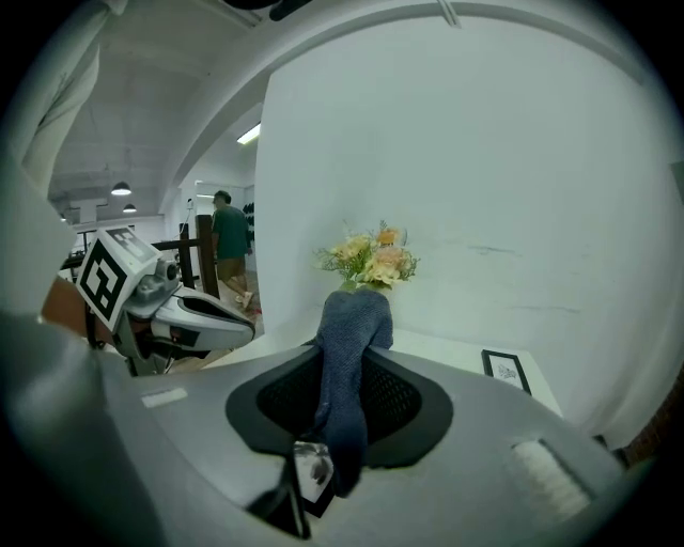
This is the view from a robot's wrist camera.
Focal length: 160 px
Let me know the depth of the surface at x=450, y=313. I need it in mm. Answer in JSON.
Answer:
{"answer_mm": 419}
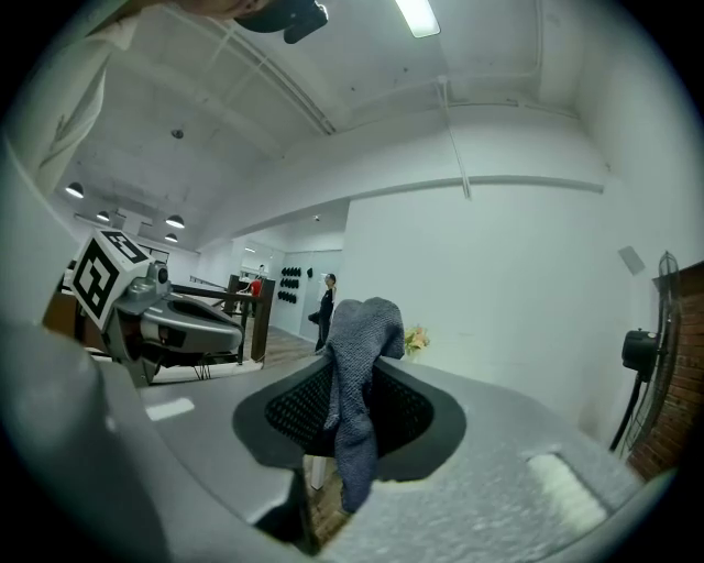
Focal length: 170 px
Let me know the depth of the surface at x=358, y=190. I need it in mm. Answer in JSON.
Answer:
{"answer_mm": 1439}
